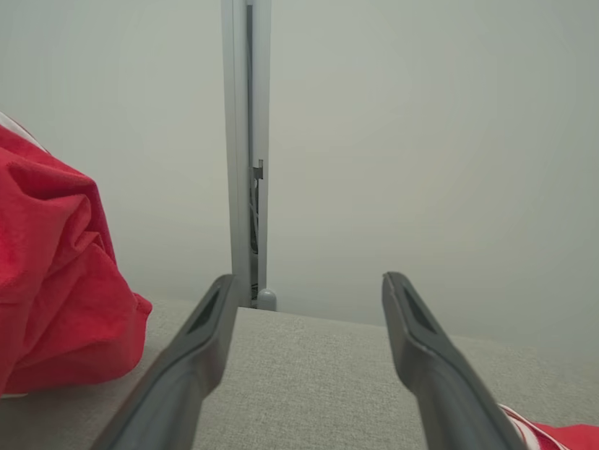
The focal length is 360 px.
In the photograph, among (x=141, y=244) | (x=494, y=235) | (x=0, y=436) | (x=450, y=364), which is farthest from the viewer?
(x=141, y=244)

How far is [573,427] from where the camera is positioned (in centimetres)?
24.5

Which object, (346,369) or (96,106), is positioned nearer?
(346,369)

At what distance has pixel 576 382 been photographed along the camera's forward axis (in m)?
0.323

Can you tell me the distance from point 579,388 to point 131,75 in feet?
2.494

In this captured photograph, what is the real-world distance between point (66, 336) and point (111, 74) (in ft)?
1.832

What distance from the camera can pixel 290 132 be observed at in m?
0.620

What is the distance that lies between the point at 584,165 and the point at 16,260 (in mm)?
690

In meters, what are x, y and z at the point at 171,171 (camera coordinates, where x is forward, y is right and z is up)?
(0.672, -0.236, 0.097)

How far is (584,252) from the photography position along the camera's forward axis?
57.1 centimetres

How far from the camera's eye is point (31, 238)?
0.186m

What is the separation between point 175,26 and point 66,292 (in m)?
0.525

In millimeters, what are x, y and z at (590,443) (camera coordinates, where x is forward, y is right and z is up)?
(224, 201, -150)

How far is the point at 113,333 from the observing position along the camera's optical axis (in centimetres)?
24.8

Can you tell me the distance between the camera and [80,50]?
2.096 feet

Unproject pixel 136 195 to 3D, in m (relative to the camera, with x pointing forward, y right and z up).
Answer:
(0.699, -0.313, 0.056)

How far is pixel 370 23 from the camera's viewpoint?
1.805 feet

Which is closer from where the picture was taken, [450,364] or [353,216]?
[450,364]

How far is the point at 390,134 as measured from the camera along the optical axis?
58.7 cm

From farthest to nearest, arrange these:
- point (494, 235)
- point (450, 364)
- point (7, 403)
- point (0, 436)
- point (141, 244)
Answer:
point (141, 244)
point (494, 235)
point (7, 403)
point (0, 436)
point (450, 364)

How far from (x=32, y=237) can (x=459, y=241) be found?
593 millimetres

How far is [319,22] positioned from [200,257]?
0.462 meters

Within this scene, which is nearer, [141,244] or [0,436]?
[0,436]
